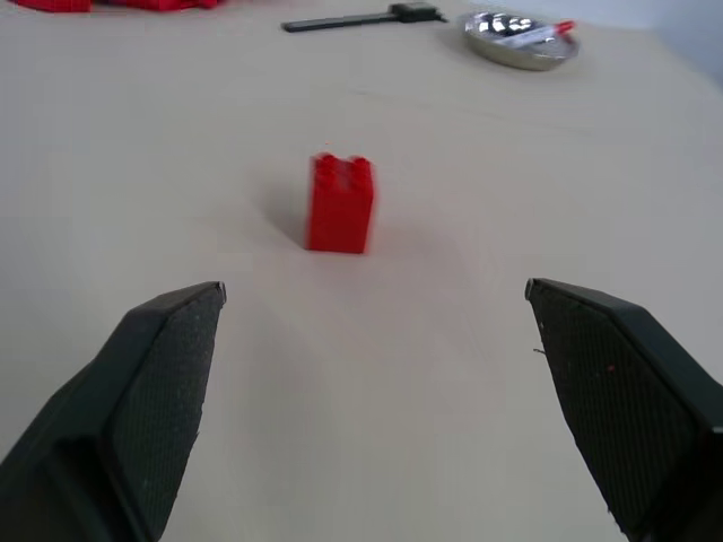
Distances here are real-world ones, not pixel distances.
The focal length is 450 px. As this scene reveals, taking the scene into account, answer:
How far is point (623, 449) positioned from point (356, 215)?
168mm

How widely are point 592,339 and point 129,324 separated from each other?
7.7 centimetres

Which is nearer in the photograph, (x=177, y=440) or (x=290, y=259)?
(x=177, y=440)

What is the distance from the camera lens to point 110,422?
56 mm

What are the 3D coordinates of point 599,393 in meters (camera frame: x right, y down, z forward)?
(0.041, 0.021, 0.074)

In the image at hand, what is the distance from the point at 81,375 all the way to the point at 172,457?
2.0 centimetres

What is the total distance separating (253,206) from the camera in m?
0.262

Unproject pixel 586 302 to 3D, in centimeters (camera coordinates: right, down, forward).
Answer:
(4.2, 0.6, 8.1)

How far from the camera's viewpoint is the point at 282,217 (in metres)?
0.257

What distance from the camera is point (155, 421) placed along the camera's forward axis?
2.62 inches

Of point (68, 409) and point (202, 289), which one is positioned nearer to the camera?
point (68, 409)

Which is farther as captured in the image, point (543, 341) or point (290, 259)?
point (290, 259)

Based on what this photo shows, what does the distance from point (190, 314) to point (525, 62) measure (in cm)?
52.2

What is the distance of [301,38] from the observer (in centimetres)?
48.9

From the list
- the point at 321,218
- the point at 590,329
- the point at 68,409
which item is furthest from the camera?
the point at 321,218

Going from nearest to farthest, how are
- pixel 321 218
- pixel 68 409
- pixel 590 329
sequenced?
pixel 68 409, pixel 590 329, pixel 321 218

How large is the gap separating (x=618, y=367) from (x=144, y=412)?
0.071 meters

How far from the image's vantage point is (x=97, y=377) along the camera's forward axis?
61mm

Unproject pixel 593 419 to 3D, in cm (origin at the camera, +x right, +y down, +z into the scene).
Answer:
(4.1, 2.6, 7.6)

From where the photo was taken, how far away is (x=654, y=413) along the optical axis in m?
0.062

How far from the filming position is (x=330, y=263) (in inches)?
9.19

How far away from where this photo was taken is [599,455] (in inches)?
2.91

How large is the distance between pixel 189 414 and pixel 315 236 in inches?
6.20
